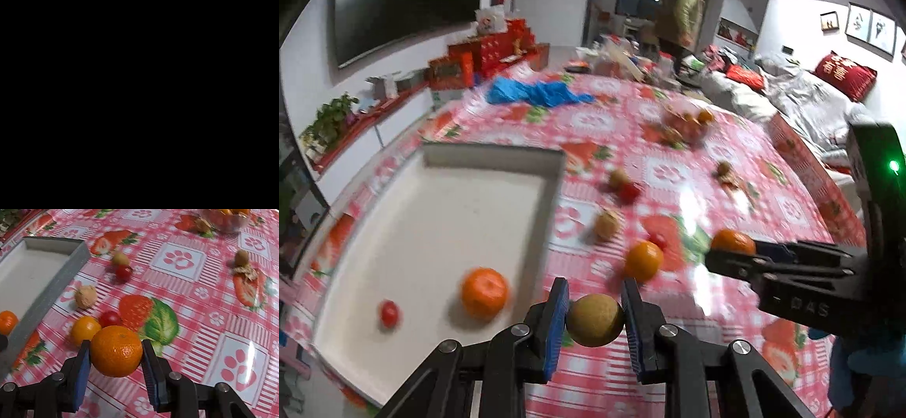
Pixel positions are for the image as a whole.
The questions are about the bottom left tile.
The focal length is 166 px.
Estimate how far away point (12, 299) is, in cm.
26.5
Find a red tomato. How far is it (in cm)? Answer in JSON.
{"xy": [123, 272], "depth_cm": 22.0}
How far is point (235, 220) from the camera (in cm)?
20.9
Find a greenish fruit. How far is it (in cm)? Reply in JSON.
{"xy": [120, 258], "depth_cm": 23.0}
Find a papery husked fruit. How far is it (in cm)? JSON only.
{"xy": [86, 296], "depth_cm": 20.4}
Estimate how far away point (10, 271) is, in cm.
32.8
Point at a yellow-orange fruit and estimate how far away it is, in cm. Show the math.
Location: (85, 330)
Edges: (71, 342), (95, 318)
Span in the image = sqrt((95 - 71)^2 + (342 - 318)^2) = 34 px
Actual span ≈ 3.8 cm
Depth = focal length * actual span / span in the image = 166 * 3.8 / 34 = 18.6 cm
